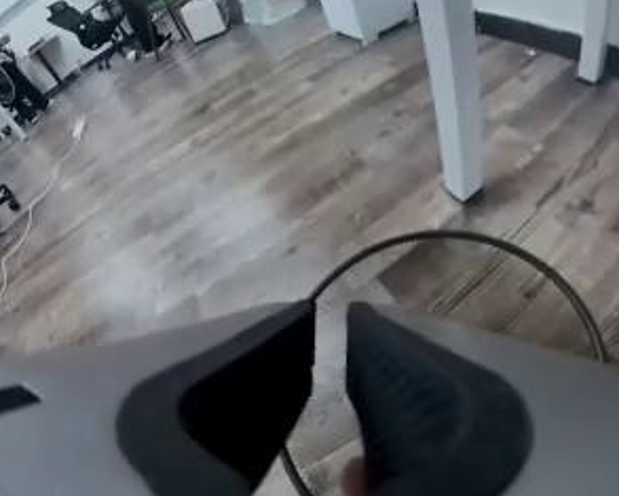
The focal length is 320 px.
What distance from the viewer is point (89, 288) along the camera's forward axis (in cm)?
86.6

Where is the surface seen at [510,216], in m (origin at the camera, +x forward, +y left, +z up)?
(0.498, -0.350, 0.039)

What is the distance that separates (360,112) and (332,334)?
1.922 ft

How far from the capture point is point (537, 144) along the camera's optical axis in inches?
20.97

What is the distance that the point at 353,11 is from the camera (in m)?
0.918

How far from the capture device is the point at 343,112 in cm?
83.6

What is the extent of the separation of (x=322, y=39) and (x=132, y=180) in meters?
0.999

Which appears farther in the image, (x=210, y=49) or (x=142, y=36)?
(x=142, y=36)

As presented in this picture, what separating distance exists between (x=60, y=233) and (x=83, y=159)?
0.582m

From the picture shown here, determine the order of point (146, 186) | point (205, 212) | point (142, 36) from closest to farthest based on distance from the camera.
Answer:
point (205, 212)
point (146, 186)
point (142, 36)

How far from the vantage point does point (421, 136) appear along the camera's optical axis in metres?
0.674

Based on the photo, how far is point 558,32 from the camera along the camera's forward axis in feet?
1.815

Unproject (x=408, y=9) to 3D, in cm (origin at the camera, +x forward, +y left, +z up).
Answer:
(96.7, -38.8, 92.4)

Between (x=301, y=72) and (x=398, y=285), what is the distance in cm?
92.7

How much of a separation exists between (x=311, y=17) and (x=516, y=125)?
1.383 meters

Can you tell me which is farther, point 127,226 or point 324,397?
point 127,226

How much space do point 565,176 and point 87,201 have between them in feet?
5.064

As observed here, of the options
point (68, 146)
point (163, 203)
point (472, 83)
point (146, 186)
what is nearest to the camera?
point (472, 83)

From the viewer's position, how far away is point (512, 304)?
43.6 centimetres

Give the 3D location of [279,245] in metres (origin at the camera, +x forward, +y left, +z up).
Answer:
(0.679, 0.062, 0.003)

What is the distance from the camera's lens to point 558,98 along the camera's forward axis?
0.556 meters

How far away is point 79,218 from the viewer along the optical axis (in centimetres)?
112.8
